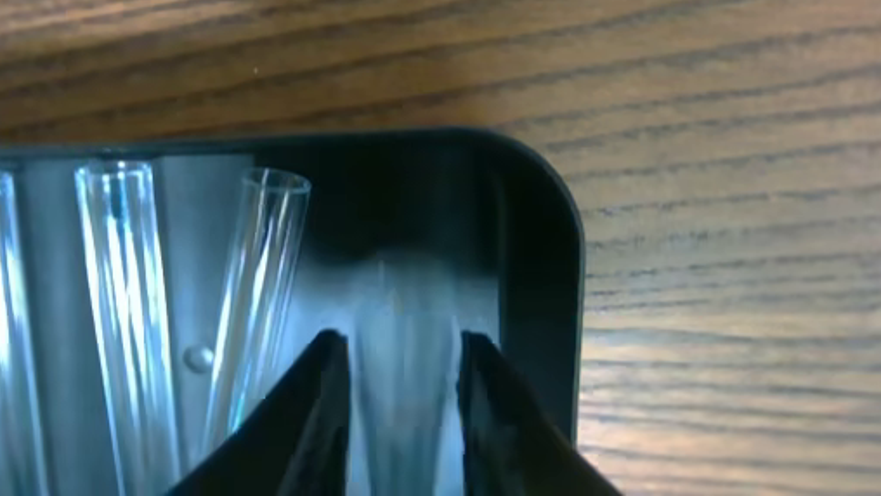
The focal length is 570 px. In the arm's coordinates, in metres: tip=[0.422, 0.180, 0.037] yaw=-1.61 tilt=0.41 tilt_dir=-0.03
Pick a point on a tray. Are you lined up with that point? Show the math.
Tray: pixel (533, 271)
Where the gripper would land: (421, 269)
Error right in the image ≈ 0.028 m
Error up in the image ≈ -0.001 m
Image right, in the arm's axes = (cos(yaw), sin(yaw)) = (cos(-1.61), sin(-1.61)) = (-0.039, -0.999)
Image up, in the arm's axes = (-sin(yaw), cos(yaw)) = (0.999, -0.039)
Move = error right * image right + error up * image up = 0.028 * (-0.039, -0.999) + (-0.001) * (0.999, -0.039) = (-0.002, -0.028) m
New position = tip + move = (0.422, 0.180) + (-0.002, -0.028) = (0.420, 0.152) m
Length of the move = sqrt((-0.002)^2 + (-0.028)^2) = 0.028 m
Lined up (within 0.02 m)? 0.028 >= 0.02, so no
